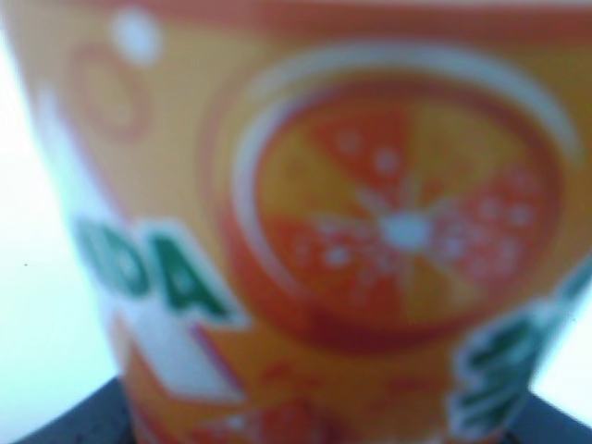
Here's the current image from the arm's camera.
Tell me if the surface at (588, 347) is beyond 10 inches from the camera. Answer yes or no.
no
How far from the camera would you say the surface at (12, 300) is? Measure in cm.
Depth: 21.1 centimeters.
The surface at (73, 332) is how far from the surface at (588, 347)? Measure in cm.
The distance is about 21.6 centimeters.
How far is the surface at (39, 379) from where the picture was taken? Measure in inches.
Depth: 7.1 inches.
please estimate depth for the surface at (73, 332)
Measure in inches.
7.8 inches from the camera.
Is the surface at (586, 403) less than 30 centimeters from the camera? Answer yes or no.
yes
